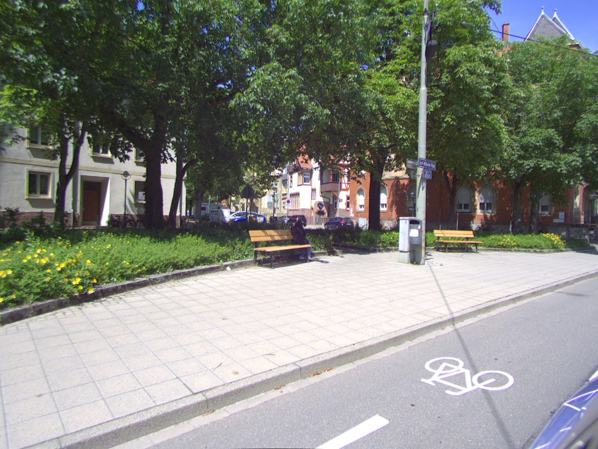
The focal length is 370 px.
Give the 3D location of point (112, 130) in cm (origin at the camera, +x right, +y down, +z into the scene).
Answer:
(-572, -278, 1105)

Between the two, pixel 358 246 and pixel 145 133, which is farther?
pixel 358 246

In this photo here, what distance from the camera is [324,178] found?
58388 mm

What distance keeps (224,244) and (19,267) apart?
493 cm

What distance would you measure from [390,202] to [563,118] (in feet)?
55.0

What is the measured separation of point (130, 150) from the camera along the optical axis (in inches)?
459

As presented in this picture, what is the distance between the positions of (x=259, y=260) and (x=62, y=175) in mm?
16308

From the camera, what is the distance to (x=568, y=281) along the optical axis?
31.9 ft

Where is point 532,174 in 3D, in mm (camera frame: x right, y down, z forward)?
(12715, -2649, 20991)

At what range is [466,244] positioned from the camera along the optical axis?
1633cm

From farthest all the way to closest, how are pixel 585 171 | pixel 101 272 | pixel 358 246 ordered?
pixel 585 171, pixel 358 246, pixel 101 272

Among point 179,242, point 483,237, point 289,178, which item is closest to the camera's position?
point 179,242

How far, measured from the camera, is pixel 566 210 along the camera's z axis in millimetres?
34537

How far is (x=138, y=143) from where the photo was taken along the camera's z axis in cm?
1179

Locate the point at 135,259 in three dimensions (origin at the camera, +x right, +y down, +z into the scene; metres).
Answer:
(-2.88, 0.59, 6.36)

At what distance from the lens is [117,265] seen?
589 cm

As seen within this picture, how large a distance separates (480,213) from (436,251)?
25013 mm

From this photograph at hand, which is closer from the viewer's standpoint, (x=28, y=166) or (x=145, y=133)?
(x=145, y=133)

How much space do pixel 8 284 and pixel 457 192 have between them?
3752cm

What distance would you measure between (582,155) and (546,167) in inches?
56.1

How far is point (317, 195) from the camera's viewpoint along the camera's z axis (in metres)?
59.0

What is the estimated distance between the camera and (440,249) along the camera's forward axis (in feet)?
50.2

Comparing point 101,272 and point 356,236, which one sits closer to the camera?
point 101,272
